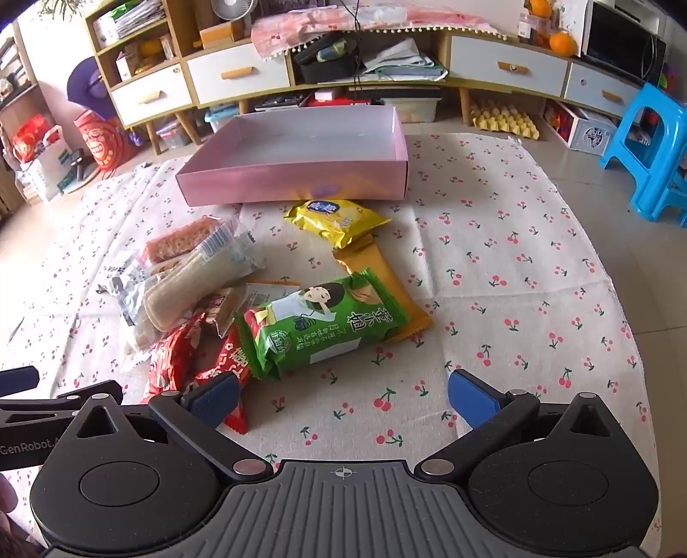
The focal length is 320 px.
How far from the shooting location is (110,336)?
262mm

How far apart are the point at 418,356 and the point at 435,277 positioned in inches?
3.08

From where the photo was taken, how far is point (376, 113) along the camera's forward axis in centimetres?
41.2

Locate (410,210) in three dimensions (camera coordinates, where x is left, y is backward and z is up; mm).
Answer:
(-69, -327, 90)

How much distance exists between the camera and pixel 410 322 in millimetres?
242

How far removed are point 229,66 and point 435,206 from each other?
39.35 inches

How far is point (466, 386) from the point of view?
4.37 inches

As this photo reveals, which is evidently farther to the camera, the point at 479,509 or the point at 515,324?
the point at 515,324

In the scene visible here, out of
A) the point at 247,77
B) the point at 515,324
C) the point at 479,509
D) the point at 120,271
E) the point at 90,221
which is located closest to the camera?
the point at 479,509

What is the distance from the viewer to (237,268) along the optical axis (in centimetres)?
25.8

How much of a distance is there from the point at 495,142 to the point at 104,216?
0.609 m

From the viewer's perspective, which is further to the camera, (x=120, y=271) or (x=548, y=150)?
(x=548, y=150)

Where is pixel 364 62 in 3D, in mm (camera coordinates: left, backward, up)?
(-66, -886, 798)

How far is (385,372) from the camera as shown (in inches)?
9.03

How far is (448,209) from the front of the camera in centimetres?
32.6

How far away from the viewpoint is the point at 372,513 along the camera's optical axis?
4.4 centimetres

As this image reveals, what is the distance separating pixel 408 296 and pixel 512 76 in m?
1.097

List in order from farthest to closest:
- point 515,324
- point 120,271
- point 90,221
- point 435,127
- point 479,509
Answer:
1. point 435,127
2. point 90,221
3. point 120,271
4. point 515,324
5. point 479,509

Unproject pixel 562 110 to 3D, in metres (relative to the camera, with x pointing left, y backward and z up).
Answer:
(-0.912, -0.942, 0.777)

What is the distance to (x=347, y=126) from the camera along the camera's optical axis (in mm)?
429

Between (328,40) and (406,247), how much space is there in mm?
913

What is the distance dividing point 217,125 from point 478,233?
46.82 inches

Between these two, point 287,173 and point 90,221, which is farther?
point 90,221
